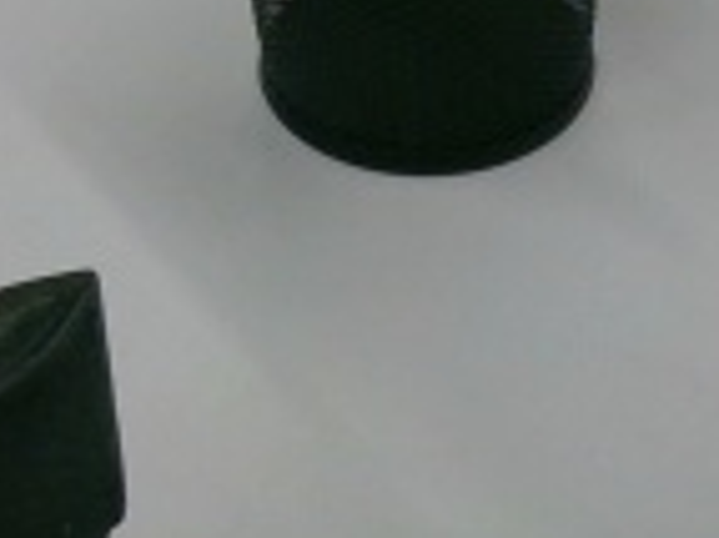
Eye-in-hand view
Input: camera to the spot at 656,510 distance pls
(A) 9 centimeters
(B) 2 centimeters
(C) 19 centimeters
(D) 4 centimeters
Output: C
Input: I'd like the distance from the camera to the spot at 7,213.
(A) 25 centimeters
(B) 14 centimeters
Output: A
Input: how far is it the spot at 148,309 to the spot at 324,178
Output: 5 centimeters
Input: What distance separates the spot at 716,263 from the camera?
(A) 14 centimeters
(B) 23 centimeters
(C) 62 centimeters
(D) 38 centimeters
Output: B
Input: how far away is the spot at 138,359 from the camera in this shot
(A) 5 centimeters
(B) 22 centimeters
(C) 2 centimeters
(D) 10 centimeters
Output: B
Input: Distance of the spot at 148,309 from the lens?
(A) 9 centimeters
(B) 23 centimeters
(C) 14 centimeters
(D) 37 centimeters
Output: B
Input: please estimate depth for the spot at 424,93
(A) 23 centimeters
(B) 34 centimeters
Output: A
